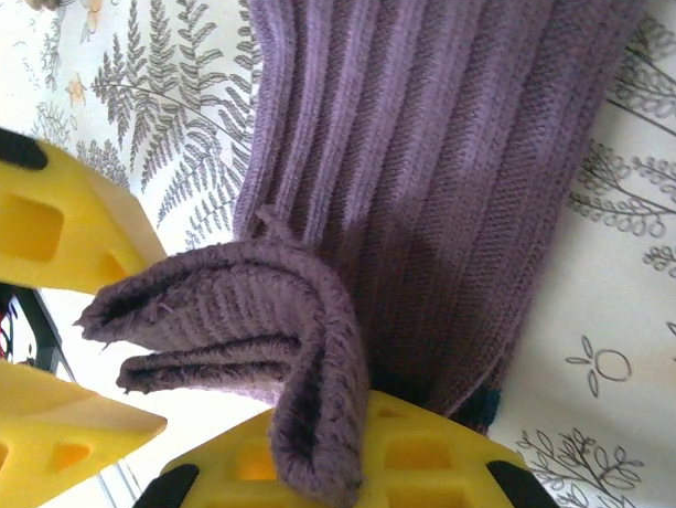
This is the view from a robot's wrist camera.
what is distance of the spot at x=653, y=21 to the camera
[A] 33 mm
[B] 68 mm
[B] 68 mm

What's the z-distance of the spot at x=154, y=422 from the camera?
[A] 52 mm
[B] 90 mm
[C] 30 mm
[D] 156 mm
[B] 90 mm

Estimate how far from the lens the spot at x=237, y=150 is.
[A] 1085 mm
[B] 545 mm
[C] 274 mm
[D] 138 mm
[D] 138 mm

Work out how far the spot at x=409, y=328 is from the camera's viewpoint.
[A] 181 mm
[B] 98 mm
[B] 98 mm

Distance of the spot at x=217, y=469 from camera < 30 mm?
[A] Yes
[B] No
[B] No

